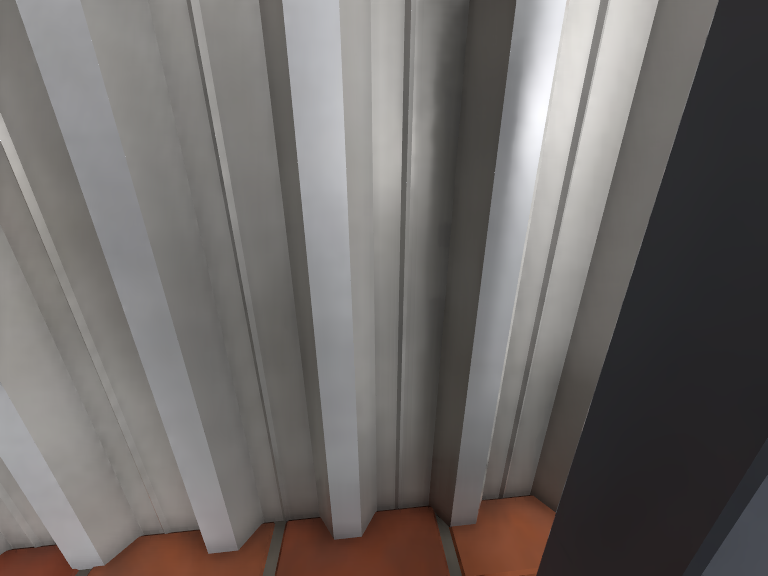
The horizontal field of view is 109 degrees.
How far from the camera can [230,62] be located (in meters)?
0.243

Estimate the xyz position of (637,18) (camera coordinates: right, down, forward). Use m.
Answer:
(0.240, -0.256, 0.261)

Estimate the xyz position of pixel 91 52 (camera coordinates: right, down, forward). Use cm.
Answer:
(-21.8, -17.5, 20.5)

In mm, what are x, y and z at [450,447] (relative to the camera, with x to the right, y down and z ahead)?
(95, 229, 394)

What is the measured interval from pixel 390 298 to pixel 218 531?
1.361ft

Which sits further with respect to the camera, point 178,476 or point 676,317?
point 178,476

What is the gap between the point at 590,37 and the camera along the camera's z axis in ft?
0.860

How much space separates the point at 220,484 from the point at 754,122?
53.8cm

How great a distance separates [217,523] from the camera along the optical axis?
383 millimetres

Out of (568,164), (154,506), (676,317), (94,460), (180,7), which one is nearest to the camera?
(676,317)

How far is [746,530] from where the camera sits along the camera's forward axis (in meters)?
0.111

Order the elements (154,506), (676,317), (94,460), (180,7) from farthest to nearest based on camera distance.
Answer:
(154,506) > (94,460) > (180,7) > (676,317)

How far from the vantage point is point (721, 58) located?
4.16 inches

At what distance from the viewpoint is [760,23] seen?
0.095 meters

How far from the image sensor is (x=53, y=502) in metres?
0.344

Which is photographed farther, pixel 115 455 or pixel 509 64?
pixel 115 455

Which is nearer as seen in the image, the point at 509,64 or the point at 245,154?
the point at 509,64

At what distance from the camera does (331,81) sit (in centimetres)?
22.5

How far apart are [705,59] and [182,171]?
359mm

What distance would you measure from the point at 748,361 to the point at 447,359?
27.2 cm

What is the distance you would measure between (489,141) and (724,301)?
0.691ft

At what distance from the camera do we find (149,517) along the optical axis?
0.416m

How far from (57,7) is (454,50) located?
0.304 meters
